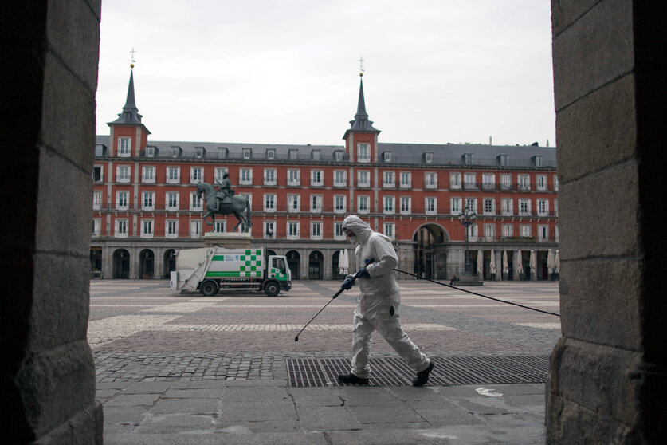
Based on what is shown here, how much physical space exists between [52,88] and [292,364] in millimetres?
4636

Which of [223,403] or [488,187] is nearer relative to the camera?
[223,403]

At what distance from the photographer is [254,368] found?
6.16 m

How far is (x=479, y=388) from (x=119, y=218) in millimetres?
55735

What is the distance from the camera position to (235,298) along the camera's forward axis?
22359 millimetres

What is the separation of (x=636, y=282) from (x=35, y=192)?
120 inches

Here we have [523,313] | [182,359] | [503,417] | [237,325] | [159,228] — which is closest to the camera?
[503,417]

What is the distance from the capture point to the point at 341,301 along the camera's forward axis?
2028 centimetres

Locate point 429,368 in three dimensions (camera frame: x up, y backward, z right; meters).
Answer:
(-1.48, -5.25, 0.98)

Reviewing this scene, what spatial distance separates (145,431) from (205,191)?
25.4m

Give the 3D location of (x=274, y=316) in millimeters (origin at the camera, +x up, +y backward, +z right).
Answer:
(-2442, -13414, -1538)

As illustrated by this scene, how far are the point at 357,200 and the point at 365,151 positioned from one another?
19.5ft

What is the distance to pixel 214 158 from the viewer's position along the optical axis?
57812mm

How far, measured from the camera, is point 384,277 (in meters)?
5.41

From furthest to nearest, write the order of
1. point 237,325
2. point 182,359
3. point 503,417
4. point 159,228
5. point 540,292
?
point 159,228 > point 540,292 > point 237,325 > point 182,359 > point 503,417

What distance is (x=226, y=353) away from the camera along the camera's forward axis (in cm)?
721

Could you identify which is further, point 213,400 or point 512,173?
point 512,173

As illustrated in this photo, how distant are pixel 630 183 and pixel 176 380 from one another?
15.1ft

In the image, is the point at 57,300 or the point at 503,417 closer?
the point at 57,300

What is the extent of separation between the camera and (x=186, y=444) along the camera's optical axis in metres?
3.37

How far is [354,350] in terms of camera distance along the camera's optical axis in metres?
5.50

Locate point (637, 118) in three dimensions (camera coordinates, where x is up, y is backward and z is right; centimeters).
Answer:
(55, -274, 162)

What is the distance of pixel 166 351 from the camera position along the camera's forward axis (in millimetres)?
7434
